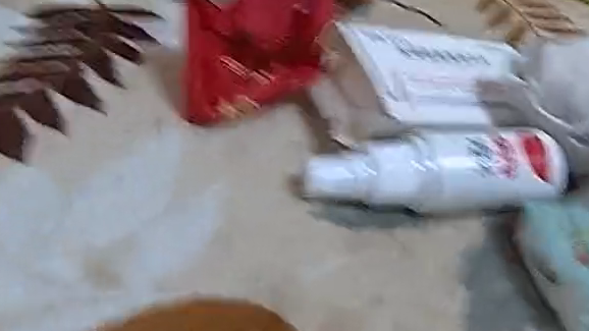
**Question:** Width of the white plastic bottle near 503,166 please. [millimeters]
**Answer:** 28 millimeters.

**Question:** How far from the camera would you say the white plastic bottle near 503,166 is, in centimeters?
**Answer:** 21.2 centimeters.

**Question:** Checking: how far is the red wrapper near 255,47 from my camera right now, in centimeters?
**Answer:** 24.1 centimeters.

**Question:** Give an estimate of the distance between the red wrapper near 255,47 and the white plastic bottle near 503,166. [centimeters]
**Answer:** 10.8 centimeters.

